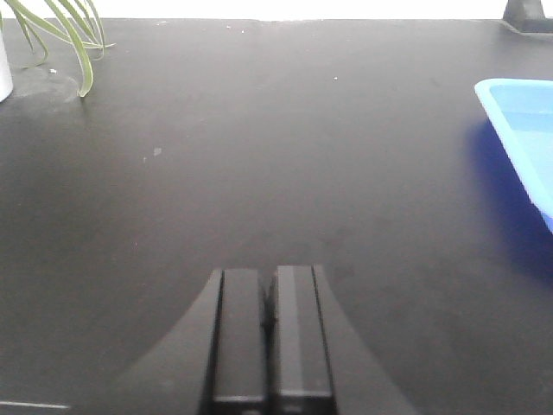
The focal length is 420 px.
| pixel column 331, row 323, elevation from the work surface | 15 centimetres |
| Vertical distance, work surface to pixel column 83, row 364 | 0 centimetres |
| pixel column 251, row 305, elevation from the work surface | 14 centimetres |
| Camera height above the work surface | 22 centimetres |
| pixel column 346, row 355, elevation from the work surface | 15 centimetres |
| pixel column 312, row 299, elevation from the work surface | 15 centimetres |
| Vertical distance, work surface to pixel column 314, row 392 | 15 centimetres |
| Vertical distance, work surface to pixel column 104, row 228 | 0 centimetres |
